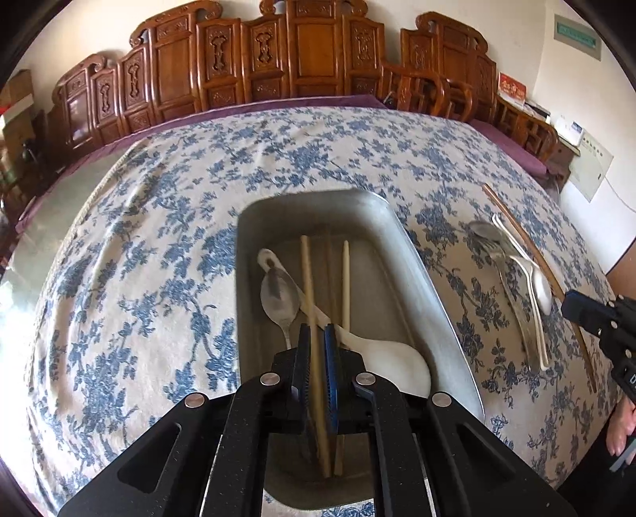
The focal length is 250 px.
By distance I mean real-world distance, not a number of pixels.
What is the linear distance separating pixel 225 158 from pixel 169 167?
0.11 m

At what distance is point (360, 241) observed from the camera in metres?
0.23

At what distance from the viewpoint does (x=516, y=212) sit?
293 millimetres

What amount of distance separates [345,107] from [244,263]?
0.54 metres

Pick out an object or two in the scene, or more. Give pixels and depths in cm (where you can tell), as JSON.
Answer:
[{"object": "brown wooden chopstick", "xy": [318, 382]}, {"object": "grey metal tray", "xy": [417, 278], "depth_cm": 15.9}]

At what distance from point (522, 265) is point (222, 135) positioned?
21.08 inches

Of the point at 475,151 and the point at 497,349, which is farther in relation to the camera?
the point at 475,151

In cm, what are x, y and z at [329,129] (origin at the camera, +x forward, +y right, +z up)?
(41.5, 2.3, 27.1)

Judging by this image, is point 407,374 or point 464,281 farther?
point 464,281

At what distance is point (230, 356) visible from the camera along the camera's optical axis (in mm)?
166

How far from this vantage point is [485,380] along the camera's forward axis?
15.2cm

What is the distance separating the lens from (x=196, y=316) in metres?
0.18

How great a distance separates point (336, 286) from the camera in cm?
20.3

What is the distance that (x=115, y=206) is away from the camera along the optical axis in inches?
11.07

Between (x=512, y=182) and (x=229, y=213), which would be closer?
(x=229, y=213)

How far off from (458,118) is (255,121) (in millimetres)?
725

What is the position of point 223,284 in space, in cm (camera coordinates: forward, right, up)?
(20.4, -8.3, -1.2)

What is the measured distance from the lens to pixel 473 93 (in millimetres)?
548
